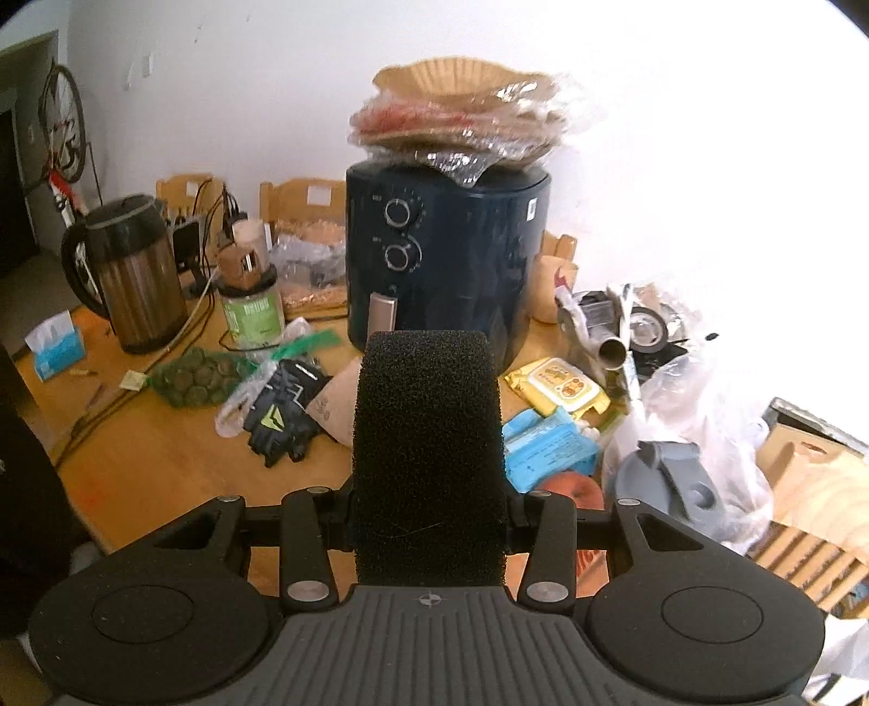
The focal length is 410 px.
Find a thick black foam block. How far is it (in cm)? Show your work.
Pixel: (429, 451)
Endpoints: (353, 458), (503, 458)
Size in pixels = 503 - 353 = 150 px
Physical size ≈ 3.6 cm
Distance = focal length × physical size / size in pixels = 410 × 3.6 / 150 = 9.8 cm
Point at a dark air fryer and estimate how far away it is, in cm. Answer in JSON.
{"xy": [445, 261], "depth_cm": 44.3}
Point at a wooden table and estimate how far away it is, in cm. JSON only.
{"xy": [152, 467], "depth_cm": 42.4}
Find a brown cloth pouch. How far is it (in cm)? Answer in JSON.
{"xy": [337, 405], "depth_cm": 47.9}
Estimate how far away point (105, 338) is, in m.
0.626
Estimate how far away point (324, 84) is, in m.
0.744
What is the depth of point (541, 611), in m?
0.055
